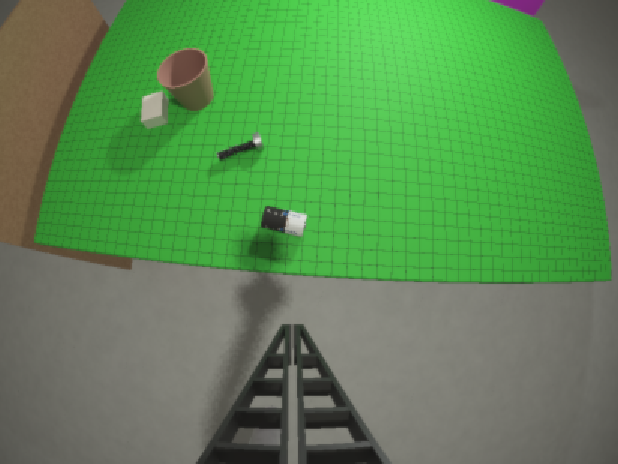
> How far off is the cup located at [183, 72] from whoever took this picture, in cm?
About 47 centimeters from the camera.
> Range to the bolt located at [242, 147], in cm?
I'd say 47 centimeters.
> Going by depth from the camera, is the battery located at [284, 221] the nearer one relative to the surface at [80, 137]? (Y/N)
Y.
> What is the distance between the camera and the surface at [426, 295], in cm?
It's about 113 centimeters away.
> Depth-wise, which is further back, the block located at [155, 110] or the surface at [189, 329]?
That would be the surface at [189, 329].
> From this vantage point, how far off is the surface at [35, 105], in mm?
The surface at [35, 105] sits about 532 millimeters away.
